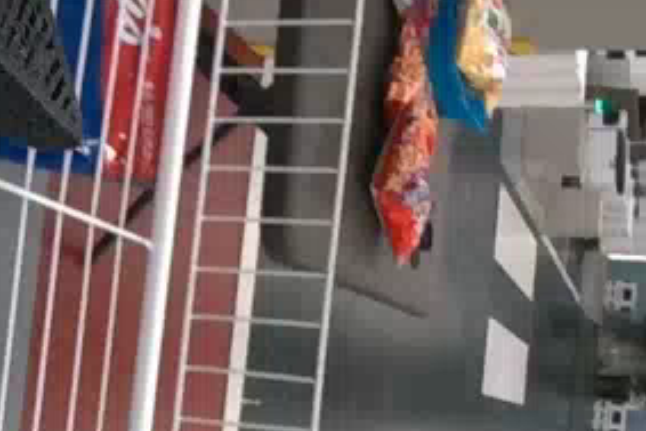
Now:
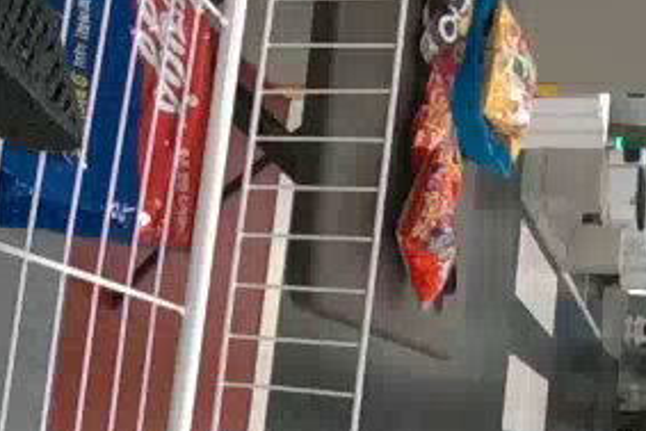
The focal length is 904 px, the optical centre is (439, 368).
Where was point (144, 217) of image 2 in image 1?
[108, 150]
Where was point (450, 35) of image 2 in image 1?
out of view
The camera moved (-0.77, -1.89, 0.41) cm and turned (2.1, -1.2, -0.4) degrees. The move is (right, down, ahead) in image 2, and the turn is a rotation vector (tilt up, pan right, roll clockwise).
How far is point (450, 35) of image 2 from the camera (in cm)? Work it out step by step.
Same point in image 1: out of view, so can't triangulate
Depth ≈ 138.4 cm
